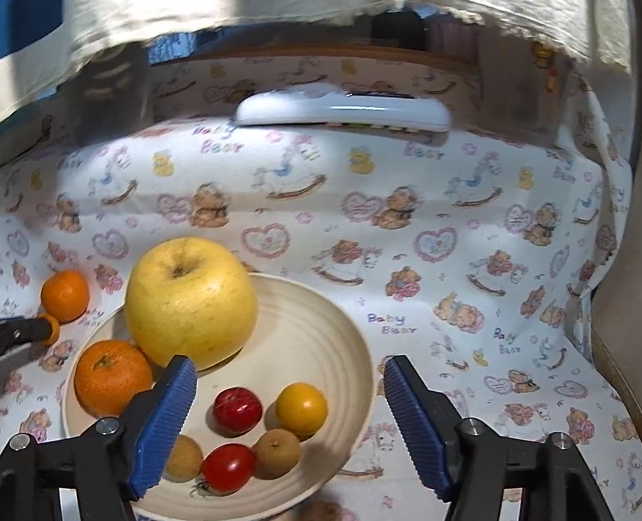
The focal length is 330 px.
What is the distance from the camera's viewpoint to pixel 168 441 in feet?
0.245

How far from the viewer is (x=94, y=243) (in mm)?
232

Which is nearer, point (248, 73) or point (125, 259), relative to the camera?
point (125, 259)

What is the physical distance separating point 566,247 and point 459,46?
0.917 ft

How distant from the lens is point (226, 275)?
0.593ft

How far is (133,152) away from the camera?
19.9 centimetres

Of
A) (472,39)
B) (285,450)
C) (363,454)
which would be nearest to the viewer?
(285,450)

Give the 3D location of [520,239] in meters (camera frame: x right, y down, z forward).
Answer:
(0.166, -0.019, 0.237)

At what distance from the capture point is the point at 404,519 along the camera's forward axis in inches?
4.92

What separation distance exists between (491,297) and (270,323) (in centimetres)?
19.4

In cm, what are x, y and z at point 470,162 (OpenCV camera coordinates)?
(10.5, -6.8, 20.7)

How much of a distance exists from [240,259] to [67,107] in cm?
20.9

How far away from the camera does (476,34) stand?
0.209 metres

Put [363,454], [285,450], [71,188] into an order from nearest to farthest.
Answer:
[285,450] < [363,454] < [71,188]

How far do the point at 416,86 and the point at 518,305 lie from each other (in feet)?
0.751

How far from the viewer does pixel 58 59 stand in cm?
13.7

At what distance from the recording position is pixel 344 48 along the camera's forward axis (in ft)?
0.970

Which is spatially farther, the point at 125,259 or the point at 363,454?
the point at 125,259

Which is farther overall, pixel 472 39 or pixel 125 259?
pixel 472 39

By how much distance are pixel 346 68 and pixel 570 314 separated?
34.4 centimetres

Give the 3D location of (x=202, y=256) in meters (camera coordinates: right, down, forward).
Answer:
(-0.070, -0.003, 0.188)

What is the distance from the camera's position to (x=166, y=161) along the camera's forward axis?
0.201 metres

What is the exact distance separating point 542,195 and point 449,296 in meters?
0.120
